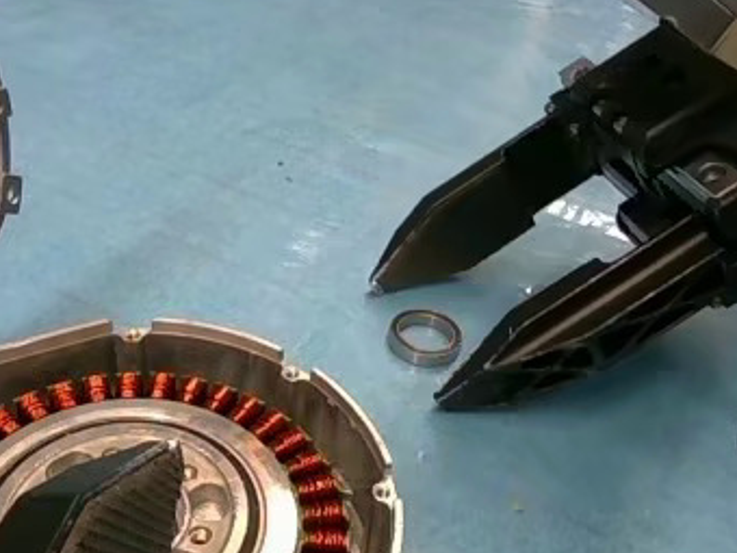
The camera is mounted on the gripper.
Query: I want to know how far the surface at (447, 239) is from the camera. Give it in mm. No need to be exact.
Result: 249 mm
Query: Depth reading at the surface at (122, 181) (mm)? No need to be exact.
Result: 272 mm
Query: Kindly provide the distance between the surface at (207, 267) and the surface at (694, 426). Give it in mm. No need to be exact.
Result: 141 mm
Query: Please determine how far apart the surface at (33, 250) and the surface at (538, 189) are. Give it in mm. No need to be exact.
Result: 144 mm
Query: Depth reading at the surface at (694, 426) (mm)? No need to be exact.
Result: 222 mm
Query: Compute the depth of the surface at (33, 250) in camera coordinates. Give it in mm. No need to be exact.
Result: 239 mm
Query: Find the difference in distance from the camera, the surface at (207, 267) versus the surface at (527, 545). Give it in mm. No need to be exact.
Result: 62 mm
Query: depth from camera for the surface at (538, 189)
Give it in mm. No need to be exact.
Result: 250 mm
